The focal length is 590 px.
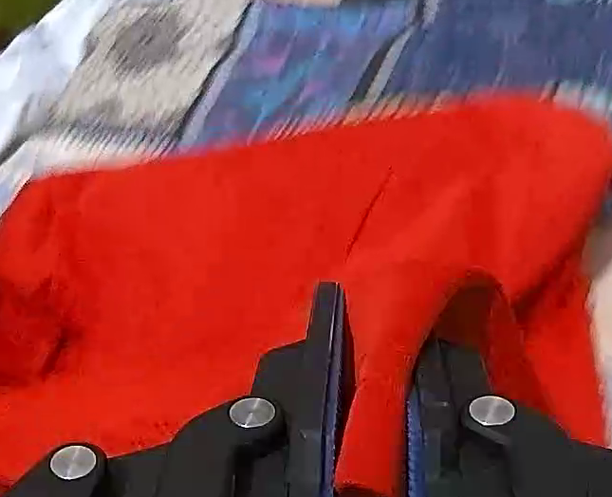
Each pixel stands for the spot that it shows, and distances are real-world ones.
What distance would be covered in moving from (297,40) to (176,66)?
0.14m

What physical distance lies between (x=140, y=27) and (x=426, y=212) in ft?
1.64

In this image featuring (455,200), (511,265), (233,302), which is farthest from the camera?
(233,302)

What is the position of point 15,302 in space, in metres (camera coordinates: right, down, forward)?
(-0.236, 0.052, 0.434)

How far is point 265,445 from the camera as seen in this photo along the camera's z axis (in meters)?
0.08

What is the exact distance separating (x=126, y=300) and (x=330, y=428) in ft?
1.17

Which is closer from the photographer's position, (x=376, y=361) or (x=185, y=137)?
(x=376, y=361)

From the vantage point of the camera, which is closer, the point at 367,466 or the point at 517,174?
the point at 367,466

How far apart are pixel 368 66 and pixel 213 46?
8.81 inches

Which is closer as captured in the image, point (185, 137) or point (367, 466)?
point (367, 466)

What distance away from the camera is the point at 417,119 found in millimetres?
351

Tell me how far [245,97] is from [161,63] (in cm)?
13.1

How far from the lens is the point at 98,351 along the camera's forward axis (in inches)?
15.96

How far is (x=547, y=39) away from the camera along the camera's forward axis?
1.412 ft

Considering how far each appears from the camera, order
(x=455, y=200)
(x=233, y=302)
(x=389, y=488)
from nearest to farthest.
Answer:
(x=389, y=488) < (x=455, y=200) < (x=233, y=302)

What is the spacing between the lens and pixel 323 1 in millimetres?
614

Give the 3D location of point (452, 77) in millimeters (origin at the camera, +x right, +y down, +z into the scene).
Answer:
(110, -128, 417)

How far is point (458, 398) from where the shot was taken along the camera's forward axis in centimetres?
8.5

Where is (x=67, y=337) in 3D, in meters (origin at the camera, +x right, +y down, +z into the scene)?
(-0.184, 0.074, 0.425)

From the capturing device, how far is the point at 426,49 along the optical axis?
1.485 ft

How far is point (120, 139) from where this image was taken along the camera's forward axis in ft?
1.88

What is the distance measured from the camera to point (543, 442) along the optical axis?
2.79 inches

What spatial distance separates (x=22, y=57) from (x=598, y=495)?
856 mm
